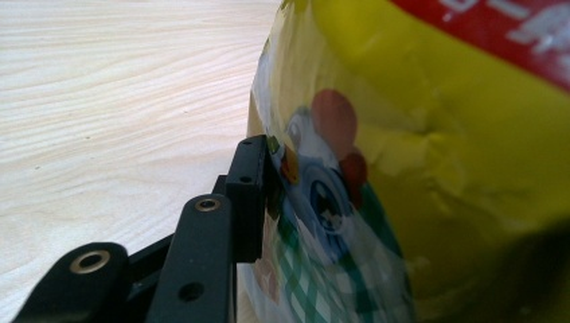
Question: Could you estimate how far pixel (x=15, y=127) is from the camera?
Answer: About 16 cm

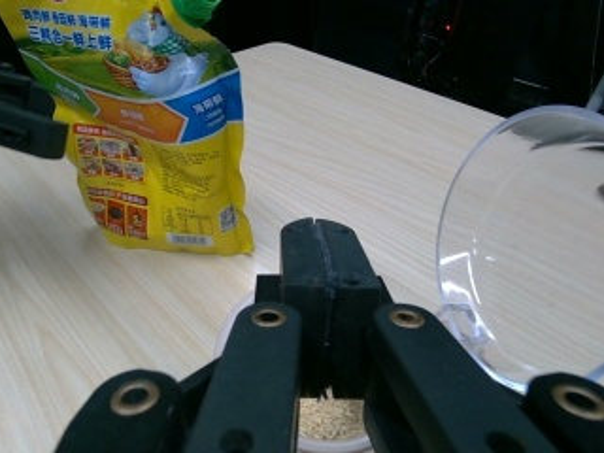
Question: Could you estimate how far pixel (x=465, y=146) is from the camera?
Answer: About 46 cm

